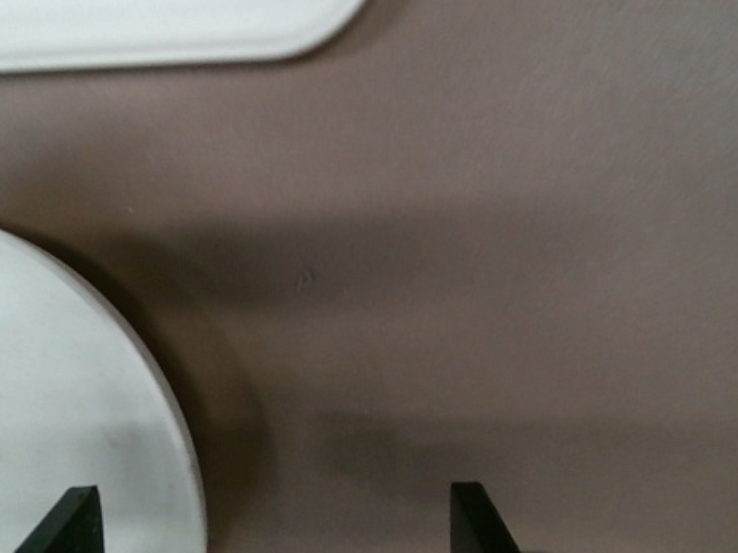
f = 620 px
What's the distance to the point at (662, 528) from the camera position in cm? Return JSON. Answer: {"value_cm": 18.1}
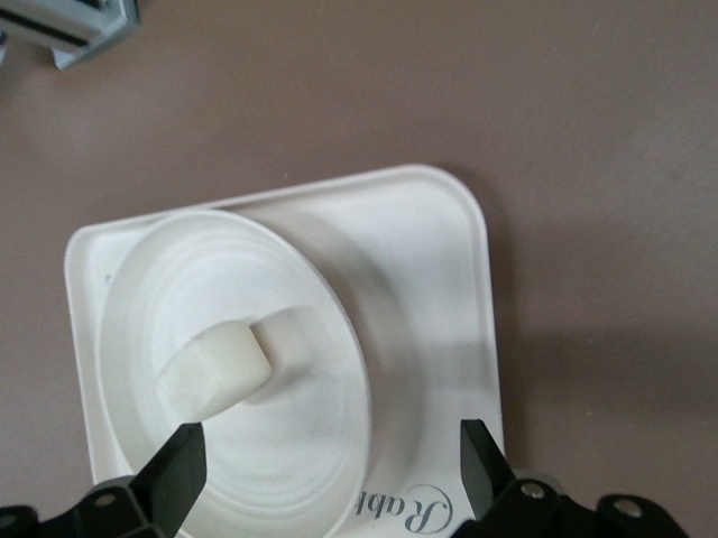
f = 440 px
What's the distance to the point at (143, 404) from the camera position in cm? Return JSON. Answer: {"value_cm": 27.3}
